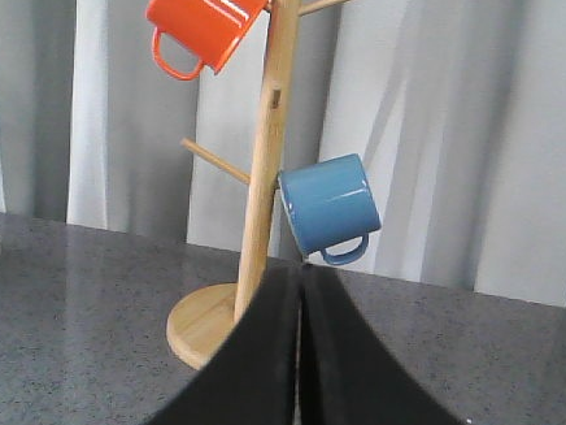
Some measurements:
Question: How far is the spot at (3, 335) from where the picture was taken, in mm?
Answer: I'd say 525 mm.

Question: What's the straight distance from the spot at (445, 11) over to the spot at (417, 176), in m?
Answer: About 0.170 m.

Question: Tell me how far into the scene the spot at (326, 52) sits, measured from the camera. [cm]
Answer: It's roughly 65.0 cm from the lens.

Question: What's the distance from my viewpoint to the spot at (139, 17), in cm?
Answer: Around 63.7 cm.

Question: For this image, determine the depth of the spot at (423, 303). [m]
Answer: Roughly 0.654 m from the viewpoint.

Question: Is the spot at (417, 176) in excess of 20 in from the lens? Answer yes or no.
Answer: Yes.

